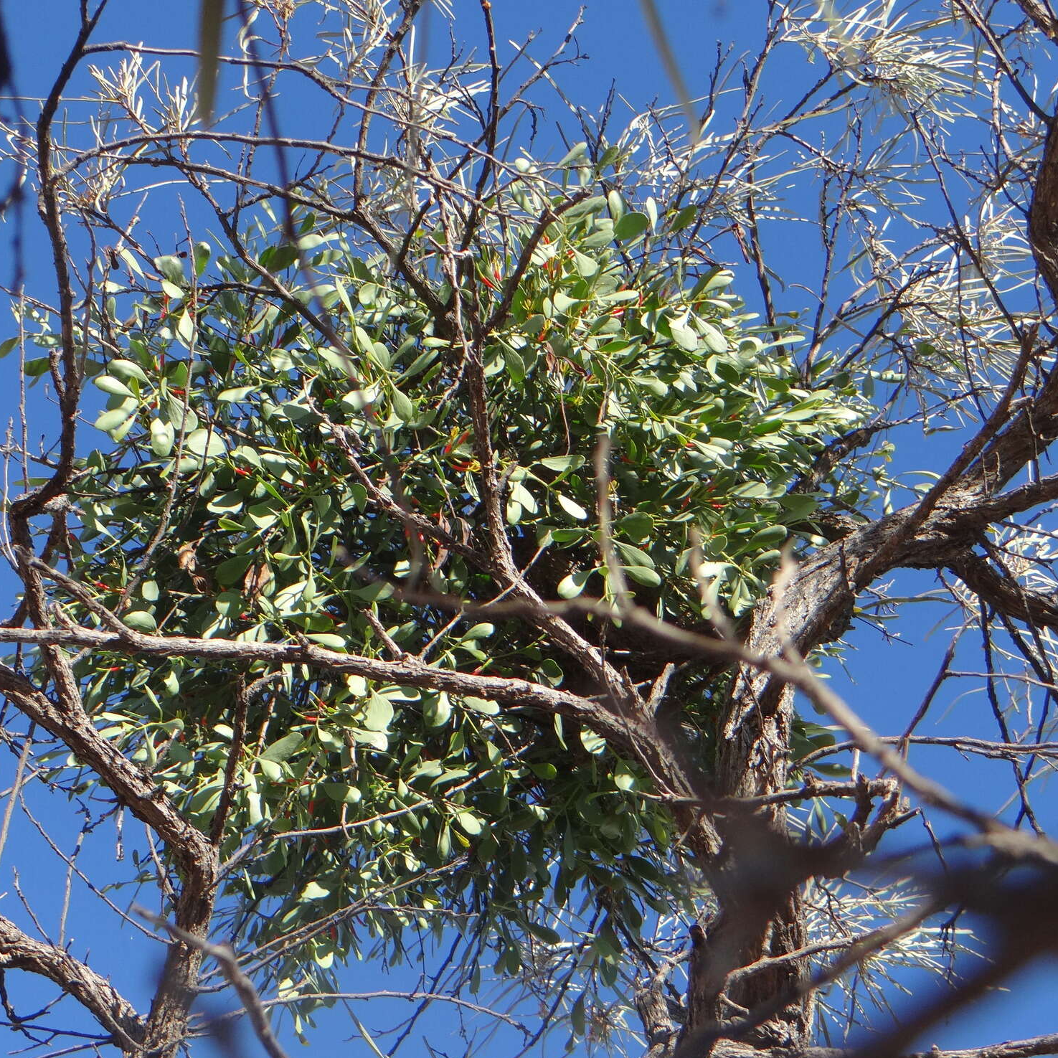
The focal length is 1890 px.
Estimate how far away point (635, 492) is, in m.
2.009
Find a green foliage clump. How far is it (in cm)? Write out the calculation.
Position in the image: (349, 573)
Opposite edges: (261, 937), (589, 173)
Span in pixels = √((589 − 261)² + (937 − 173)²) = 831 px
True span ≈ 88.0 cm
Depth = focal length × true span / span in pixels = 1890 × 88.0 / 831 = 200.1 cm
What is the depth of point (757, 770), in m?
2.005
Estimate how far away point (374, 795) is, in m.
1.947
